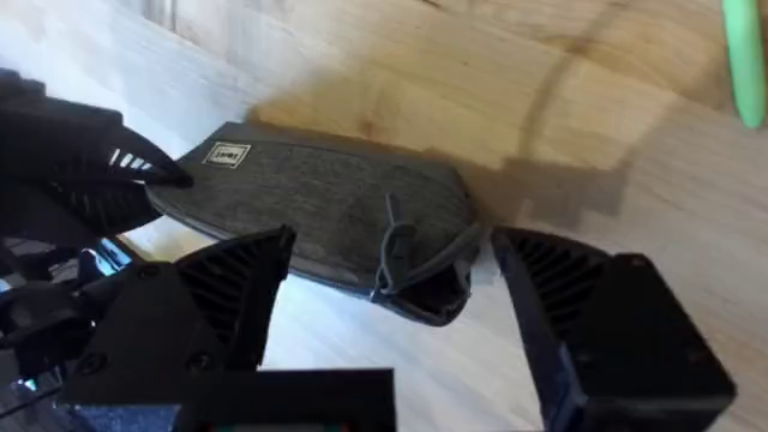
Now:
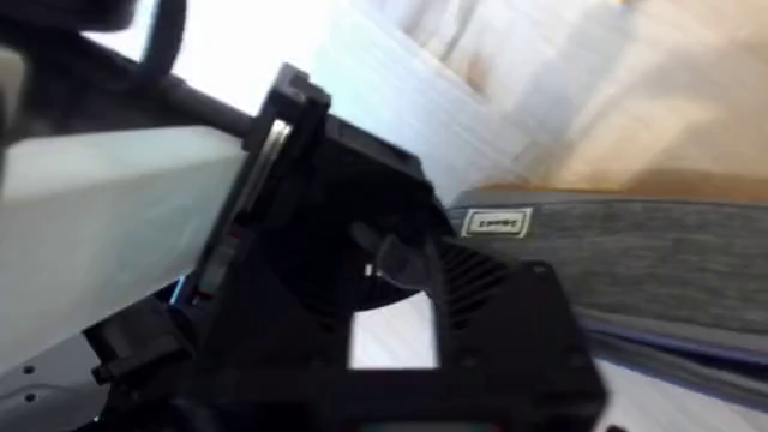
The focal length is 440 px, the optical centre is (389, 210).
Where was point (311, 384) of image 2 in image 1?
on the gripper
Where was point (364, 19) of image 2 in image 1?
[123, 17]
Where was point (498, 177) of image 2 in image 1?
[234, 109]
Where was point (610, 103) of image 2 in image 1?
[267, 25]
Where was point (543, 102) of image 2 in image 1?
[234, 40]
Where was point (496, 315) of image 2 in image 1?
on the gripper
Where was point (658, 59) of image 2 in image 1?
out of view
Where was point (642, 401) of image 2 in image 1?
hidden
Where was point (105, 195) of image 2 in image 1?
out of view
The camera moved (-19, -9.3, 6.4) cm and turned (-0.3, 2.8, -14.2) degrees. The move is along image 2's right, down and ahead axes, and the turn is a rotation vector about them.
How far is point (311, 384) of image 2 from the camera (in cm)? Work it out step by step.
In image 1: it moves with the camera, so can't triangulate
Depth ≈ 10.3 cm
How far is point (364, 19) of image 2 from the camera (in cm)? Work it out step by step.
In image 1: (123, 17)
Lens distortion: small
With the camera's turn undone = (123, 17) rotated by (0.3, -2.8, 14.2) degrees = (151, -55)
Disparity in x = 151 - 364 = -213 px
Pixels from centre = 151 - 389 = -238 px
Depth = (focal length × move right - pixels from centre × move ahead) / disparity = (440 × (-19) - (-238) × 6.4) / (-213) = (-8360 - (-1523.2)) / (-213) = -6836.8 / (-213) = 32.1 cm
